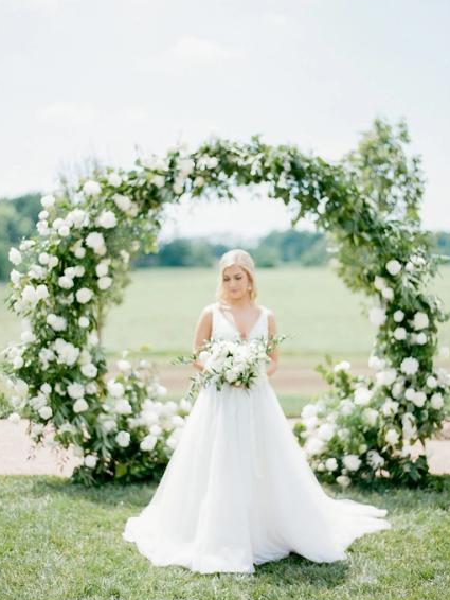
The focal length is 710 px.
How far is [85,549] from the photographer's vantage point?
5497mm

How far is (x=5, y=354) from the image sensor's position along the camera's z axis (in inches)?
277

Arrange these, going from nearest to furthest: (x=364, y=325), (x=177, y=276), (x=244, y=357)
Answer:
(x=244, y=357)
(x=364, y=325)
(x=177, y=276)

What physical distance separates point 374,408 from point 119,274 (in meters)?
3.04

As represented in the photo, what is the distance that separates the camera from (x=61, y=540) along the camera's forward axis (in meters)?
5.65

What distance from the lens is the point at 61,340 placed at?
22.8ft

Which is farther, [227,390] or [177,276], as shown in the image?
[177,276]

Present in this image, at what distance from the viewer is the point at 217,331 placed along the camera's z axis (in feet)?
19.7

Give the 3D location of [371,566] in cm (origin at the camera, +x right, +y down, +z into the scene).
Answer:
(106, 194, 519)

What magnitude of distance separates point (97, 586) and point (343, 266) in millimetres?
4125

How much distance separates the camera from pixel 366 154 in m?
9.30

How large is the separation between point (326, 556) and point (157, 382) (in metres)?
3.23

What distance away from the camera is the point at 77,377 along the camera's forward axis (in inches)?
278

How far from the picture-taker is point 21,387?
697 cm

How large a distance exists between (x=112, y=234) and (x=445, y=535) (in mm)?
4110

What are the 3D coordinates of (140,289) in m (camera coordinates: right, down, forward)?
(-4.28, -0.51, 35.79)

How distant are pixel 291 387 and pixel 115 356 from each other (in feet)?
23.6

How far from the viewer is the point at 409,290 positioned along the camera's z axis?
6.97 meters

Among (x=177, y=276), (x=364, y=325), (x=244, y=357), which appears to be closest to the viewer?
(x=244, y=357)

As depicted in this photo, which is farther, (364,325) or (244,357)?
(364,325)

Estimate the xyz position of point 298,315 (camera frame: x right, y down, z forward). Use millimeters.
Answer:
(3101, 649, 30029)

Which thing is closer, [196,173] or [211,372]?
[211,372]

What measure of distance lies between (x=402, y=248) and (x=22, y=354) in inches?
154
